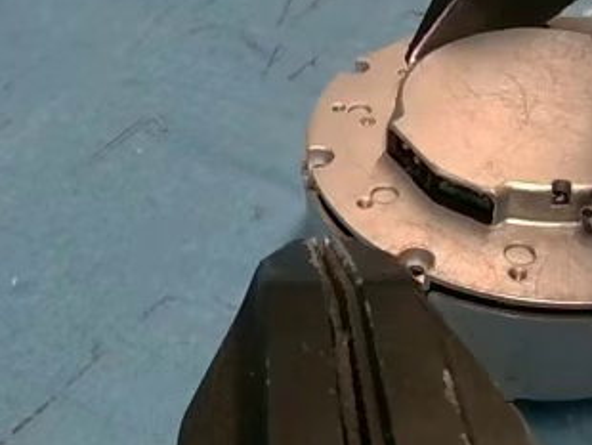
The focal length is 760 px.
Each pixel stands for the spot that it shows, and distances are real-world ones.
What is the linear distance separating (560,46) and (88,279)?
11.9 cm

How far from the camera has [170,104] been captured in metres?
0.227

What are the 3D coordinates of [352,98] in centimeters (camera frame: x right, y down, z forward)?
(1.3, -2.8, 17.0)

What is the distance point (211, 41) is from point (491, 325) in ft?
0.519

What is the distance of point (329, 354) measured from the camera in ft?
0.237

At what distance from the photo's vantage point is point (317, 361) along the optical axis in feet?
0.234

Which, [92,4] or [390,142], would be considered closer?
[390,142]

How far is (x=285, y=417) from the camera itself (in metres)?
0.065

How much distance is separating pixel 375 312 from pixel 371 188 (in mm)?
74

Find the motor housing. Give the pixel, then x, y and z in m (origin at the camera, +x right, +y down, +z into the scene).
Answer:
(585, 354), at (0.050, 0.023, 0.135)

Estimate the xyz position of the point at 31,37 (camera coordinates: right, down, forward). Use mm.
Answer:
(-93, -65, 259)

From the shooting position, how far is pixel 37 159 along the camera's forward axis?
21.0cm

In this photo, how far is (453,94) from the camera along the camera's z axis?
157 millimetres

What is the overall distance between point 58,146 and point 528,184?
13.5 cm

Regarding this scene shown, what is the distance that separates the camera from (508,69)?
0.161m

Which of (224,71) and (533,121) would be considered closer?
(533,121)

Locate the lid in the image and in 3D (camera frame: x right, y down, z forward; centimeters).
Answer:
(528,121), at (4.5, -2.0, 14.9)

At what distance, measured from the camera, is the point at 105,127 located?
22.0 centimetres

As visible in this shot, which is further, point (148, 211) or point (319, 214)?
point (148, 211)
